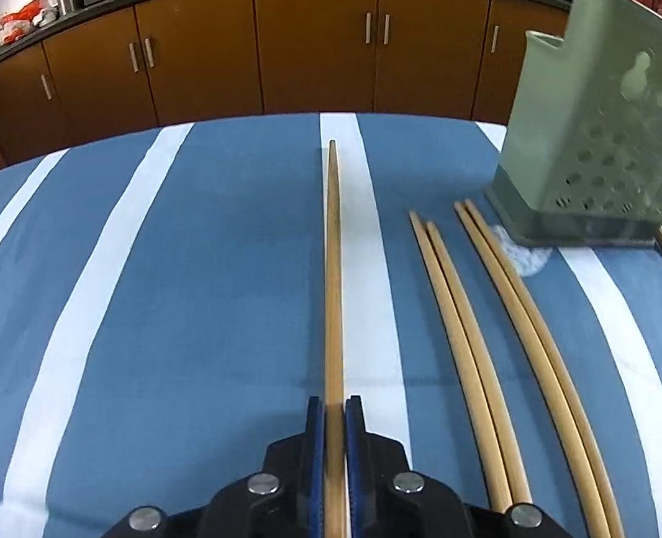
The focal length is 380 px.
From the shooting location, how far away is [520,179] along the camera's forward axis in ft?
0.595

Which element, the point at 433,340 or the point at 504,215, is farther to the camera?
the point at 504,215

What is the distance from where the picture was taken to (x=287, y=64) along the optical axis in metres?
1.119

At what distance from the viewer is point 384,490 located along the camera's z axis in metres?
0.070

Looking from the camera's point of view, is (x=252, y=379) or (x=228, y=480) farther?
(x=252, y=379)

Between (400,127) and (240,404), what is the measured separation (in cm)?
23.2

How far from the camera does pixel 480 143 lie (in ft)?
0.873

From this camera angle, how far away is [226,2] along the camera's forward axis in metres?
0.933

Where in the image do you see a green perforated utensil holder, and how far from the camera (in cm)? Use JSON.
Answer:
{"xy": [615, 142], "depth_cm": 13.9}

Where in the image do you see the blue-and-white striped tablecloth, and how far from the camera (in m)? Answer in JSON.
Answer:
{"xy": [149, 316], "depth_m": 0.153}

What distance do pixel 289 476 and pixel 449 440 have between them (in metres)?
0.066

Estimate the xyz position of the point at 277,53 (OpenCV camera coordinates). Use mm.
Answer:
(-171, -701, 1086)

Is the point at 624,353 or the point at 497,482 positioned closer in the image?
the point at 497,482

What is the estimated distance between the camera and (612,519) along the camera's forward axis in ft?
0.280

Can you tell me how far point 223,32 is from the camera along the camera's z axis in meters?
1.005

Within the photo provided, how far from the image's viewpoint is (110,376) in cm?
13.2

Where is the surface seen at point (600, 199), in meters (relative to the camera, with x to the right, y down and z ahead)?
(0.144, -0.043, 0.166)

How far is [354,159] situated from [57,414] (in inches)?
8.53

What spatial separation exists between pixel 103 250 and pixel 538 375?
0.727 ft
